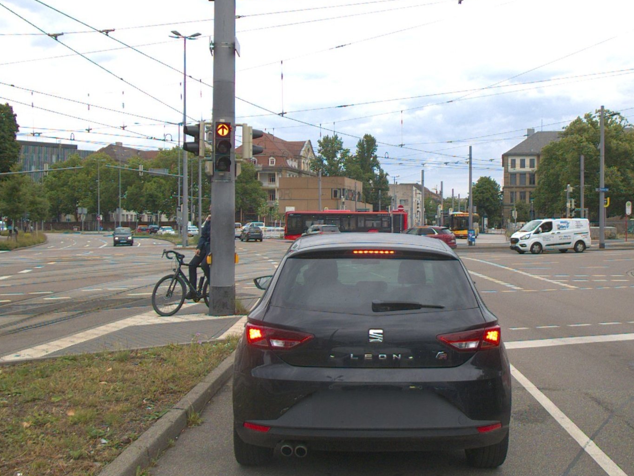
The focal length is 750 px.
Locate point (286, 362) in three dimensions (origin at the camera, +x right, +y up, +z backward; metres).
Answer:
(-0.17, -0.66, -4.21)

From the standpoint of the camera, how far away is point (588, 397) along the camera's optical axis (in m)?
6.86

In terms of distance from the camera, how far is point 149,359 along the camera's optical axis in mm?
8455

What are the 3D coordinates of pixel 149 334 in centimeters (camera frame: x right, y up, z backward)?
(-236, -130, -1090)

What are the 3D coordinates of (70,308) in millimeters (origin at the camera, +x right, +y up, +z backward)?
(-4921, -1338, -15503)

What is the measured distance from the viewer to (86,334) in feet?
36.4

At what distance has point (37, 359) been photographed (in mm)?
9069

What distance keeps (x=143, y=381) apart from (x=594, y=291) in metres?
15.2

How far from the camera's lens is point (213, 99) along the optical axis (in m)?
13.1

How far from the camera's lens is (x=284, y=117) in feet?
92.5

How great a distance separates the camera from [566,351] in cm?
937

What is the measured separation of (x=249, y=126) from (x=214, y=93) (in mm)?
801

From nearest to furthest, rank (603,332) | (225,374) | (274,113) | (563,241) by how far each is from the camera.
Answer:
(225,374) < (603,332) < (274,113) < (563,241)

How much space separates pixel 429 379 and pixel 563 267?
26.3 meters

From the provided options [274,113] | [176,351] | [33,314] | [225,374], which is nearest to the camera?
[225,374]

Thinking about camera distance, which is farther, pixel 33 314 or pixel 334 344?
pixel 33 314

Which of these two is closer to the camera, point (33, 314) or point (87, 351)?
point (87, 351)

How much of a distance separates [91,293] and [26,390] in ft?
40.4

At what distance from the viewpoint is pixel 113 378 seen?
727 centimetres

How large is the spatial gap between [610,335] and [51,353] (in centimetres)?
769

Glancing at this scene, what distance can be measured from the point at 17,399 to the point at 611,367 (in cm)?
611

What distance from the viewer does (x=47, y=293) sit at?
18988mm

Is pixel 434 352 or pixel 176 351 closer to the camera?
pixel 434 352
